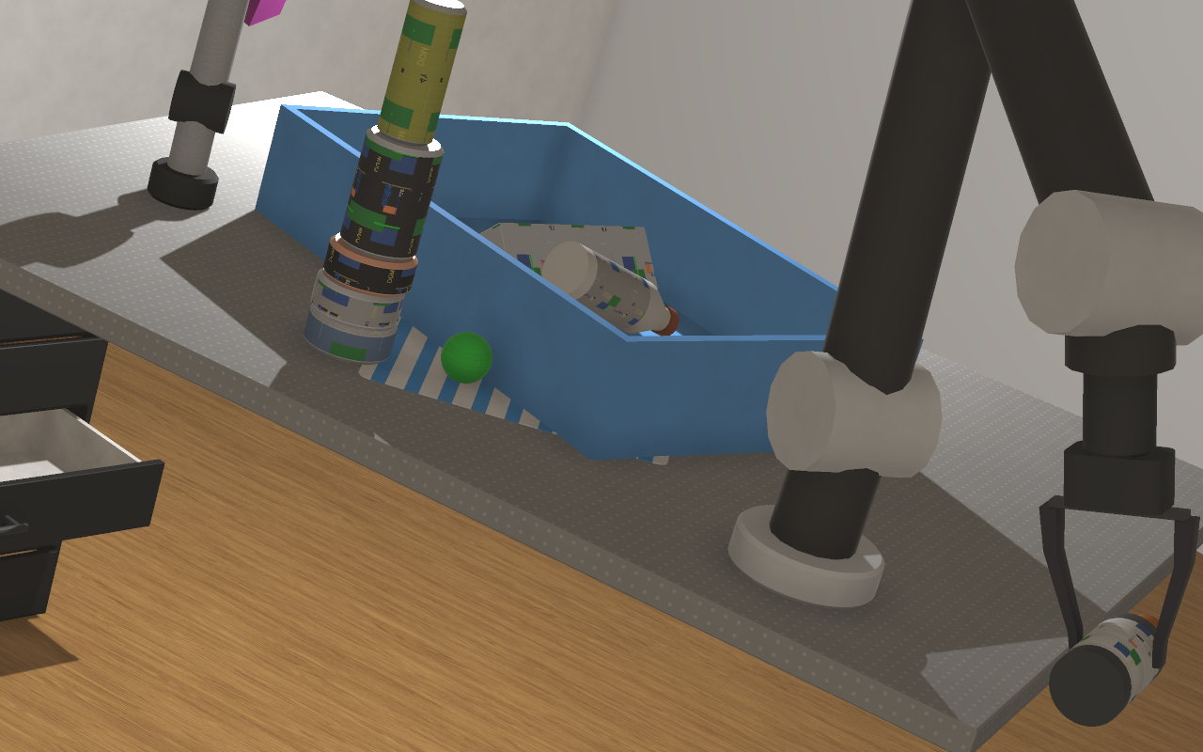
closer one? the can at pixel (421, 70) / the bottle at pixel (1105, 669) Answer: the bottle
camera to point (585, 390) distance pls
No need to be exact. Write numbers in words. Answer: two hundred forty-six centimetres
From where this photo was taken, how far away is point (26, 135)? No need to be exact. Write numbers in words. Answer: five hundred twenty-four centimetres
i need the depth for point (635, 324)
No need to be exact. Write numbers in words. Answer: two hundred sixty-three centimetres
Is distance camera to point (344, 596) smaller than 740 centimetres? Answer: yes
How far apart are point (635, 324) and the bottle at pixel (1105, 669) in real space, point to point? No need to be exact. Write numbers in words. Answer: eighty-three centimetres
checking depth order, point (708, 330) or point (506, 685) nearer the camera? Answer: point (708, 330)
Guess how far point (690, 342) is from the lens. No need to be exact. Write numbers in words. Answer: two hundred forty-seven centimetres
